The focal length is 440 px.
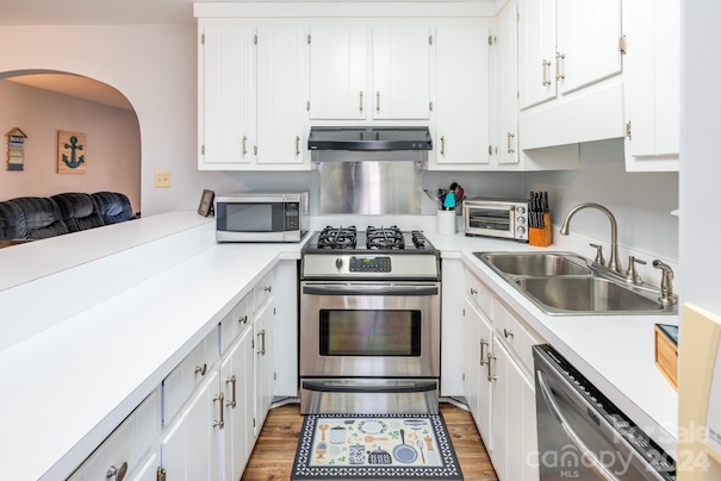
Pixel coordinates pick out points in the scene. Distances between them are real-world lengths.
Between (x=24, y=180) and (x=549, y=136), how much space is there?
5544mm

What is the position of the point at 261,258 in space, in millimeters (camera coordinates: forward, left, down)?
(2223, 497, 92)

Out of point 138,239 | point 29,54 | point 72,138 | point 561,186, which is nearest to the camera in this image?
point 138,239

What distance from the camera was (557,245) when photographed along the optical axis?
251 centimetres

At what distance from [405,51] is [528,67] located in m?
0.79

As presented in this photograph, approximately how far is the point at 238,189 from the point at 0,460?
2520 mm

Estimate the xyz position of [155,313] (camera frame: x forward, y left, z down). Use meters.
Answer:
(1.35, 0.62, 0.22)

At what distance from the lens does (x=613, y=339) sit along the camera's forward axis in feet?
3.75

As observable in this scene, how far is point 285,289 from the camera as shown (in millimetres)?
2421

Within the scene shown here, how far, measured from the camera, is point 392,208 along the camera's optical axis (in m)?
3.04

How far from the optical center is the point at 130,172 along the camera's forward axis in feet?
22.8

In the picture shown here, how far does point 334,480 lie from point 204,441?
0.82 m

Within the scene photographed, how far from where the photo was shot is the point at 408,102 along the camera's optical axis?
8.79 feet

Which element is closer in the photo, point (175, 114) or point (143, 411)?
point (143, 411)

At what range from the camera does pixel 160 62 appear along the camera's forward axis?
2979 mm

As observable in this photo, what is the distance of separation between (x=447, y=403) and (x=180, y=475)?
1.75 metres

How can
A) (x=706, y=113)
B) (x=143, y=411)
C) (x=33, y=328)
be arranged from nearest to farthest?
1. (x=706, y=113)
2. (x=143, y=411)
3. (x=33, y=328)

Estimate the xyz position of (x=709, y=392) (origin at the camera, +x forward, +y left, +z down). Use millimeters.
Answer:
(418, -325, 141)

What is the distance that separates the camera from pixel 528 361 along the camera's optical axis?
144cm

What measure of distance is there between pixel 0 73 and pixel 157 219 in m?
1.67

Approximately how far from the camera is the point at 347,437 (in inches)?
87.1

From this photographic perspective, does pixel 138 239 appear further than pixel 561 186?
No

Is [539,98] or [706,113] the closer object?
[706,113]
